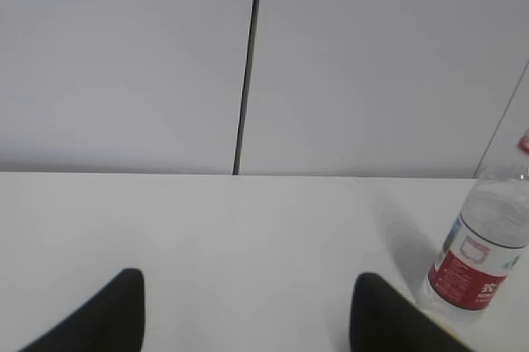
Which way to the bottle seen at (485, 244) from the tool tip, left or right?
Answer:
Right, judging by the image.
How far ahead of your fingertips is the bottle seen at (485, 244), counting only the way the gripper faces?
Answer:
Approx. 242 mm.
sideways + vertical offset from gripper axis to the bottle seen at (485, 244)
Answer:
Move 208 mm to the right and 123 mm down.
